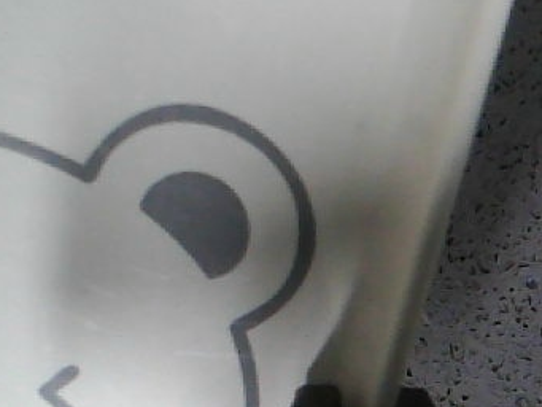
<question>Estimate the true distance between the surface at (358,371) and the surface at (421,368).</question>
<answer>93mm</answer>
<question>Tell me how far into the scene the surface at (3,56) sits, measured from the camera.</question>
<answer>127mm</answer>
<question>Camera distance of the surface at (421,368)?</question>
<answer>211mm</answer>
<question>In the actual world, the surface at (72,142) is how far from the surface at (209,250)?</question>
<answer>27mm</answer>
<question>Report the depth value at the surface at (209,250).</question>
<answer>127mm</answer>
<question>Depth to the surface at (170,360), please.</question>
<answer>132mm</answer>
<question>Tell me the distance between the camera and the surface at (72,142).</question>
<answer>128mm</answer>
